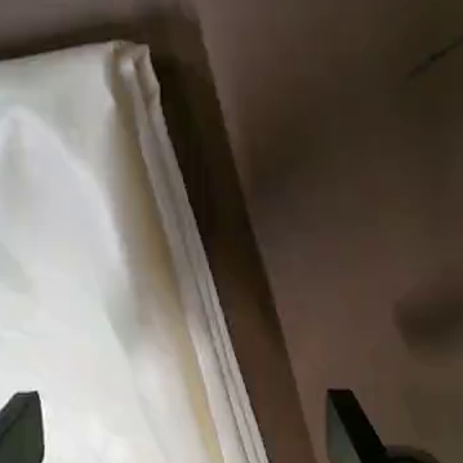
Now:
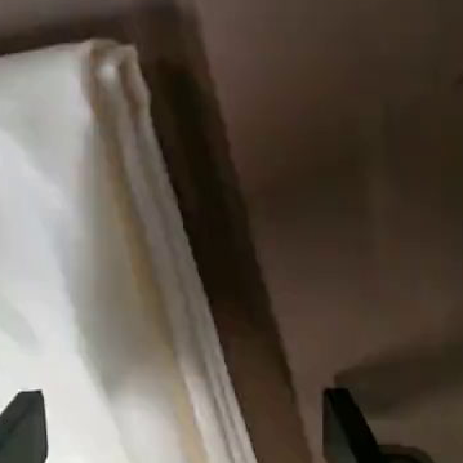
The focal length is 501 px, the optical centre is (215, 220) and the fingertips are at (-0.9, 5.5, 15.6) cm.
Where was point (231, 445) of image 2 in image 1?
[230, 398]
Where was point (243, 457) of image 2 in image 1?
[241, 407]
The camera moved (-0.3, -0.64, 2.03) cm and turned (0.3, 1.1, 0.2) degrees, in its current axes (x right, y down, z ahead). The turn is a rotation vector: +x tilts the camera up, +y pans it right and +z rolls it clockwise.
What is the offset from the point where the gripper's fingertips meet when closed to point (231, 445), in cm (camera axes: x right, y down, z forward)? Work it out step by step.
Same point in image 1: (230, 398)
Lens distortion: small
Corrected for the turn = (230, 398) rotated by (-0.3, -1.1, -0.2) degrees = (221, 401)
Disparity in y = 401 - 445 = -44 px
Pixels from centre = 401 - 220 = 181 px
Depth = (focal length · move down - pixels from centre · move ahead) / disparity = (501 · (-0.64) - 181 · 2.03) / (-44) = (-320.64 - 367.43) / (-44) = -688.07 / (-44) = 15.6 cm
Right of the camera = (x - centre x) · depth / focal length = (231 - 215) · 15.6 / 501 = 0.5 cm
Down from the camera = (y - centre y) · depth / focal length = (445 - 220) · 15.6 / 501 = 7.0 cm
Offset = (right, down, depth) - fingertips = (0.5, 7.0, 15.6) - (-0.9, 5.5, 15.6) = (1.4, 1.5, 0.0) cm
Between the fingers? maybe
